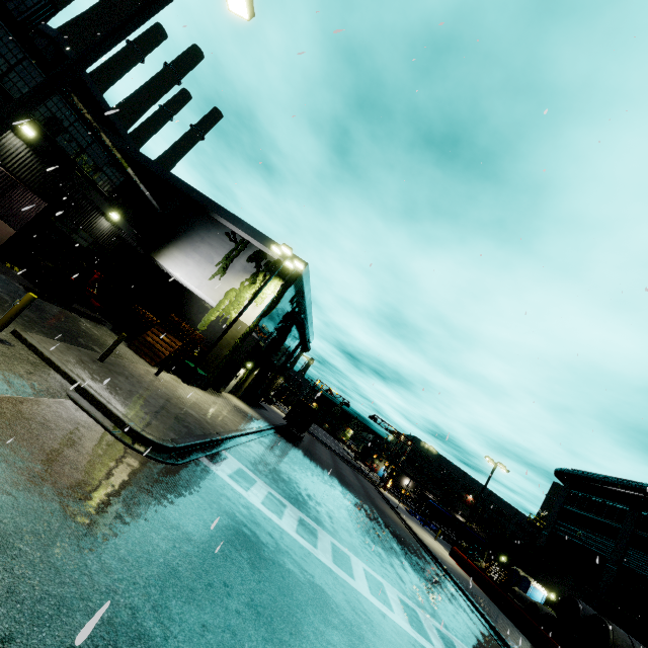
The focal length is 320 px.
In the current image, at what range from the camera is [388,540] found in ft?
62.1

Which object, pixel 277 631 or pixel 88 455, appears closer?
pixel 277 631

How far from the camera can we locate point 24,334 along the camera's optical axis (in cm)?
883

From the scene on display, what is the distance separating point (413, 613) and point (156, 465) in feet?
32.0

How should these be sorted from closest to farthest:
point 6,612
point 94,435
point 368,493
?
point 6,612, point 94,435, point 368,493

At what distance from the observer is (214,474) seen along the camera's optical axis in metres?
9.86

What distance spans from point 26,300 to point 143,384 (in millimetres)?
5475

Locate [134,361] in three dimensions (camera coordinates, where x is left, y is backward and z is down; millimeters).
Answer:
(9100, -15531, 1820)

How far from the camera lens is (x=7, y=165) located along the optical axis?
1366cm

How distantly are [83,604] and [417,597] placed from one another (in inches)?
520

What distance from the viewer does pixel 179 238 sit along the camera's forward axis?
76.9 ft

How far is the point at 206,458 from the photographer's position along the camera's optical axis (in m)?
10.7

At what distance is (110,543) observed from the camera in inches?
186

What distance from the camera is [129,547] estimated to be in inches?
193

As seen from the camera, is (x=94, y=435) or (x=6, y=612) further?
(x=94, y=435)

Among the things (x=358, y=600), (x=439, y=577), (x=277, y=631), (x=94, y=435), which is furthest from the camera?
(x=439, y=577)

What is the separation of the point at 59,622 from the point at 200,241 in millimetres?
22855

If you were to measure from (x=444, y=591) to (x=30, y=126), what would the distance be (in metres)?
29.0

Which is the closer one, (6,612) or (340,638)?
(6,612)

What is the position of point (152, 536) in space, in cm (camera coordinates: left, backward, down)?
(290, -548, 359)

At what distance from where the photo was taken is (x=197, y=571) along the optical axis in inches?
215

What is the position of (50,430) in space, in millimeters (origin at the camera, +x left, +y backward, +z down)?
(5250, -6211, 2048)

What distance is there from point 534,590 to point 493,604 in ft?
40.0
